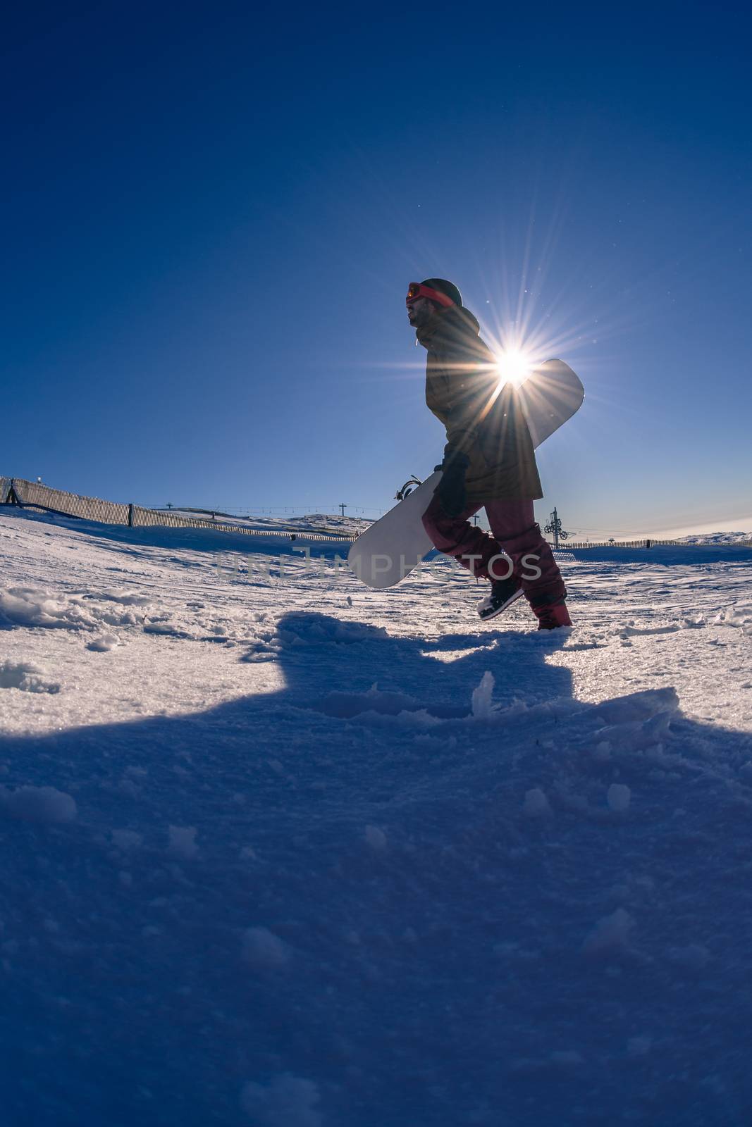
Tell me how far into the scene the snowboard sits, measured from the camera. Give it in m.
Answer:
3.75
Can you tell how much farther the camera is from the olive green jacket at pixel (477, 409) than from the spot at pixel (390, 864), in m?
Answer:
2.07
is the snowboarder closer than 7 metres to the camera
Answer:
yes
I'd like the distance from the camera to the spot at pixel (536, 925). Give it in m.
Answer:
1.21
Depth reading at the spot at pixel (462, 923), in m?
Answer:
1.22
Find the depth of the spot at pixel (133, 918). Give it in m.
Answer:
1.21
